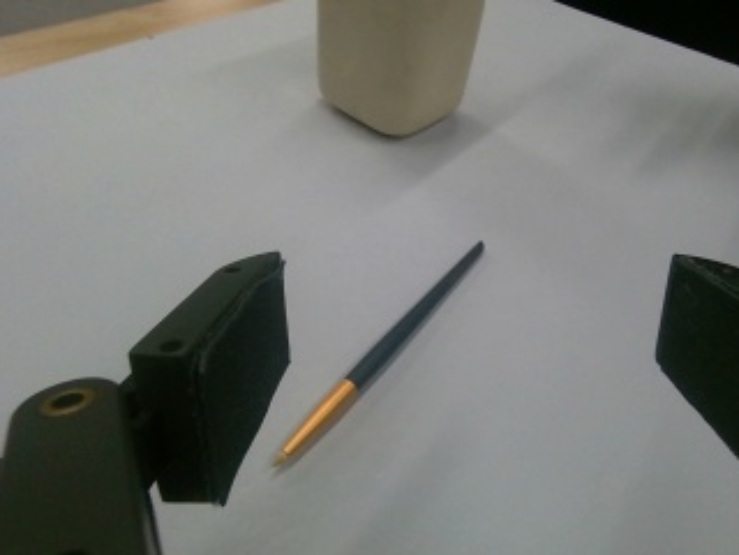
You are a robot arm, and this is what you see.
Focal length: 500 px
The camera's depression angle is 48 deg.
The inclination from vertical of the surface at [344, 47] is 1 deg.
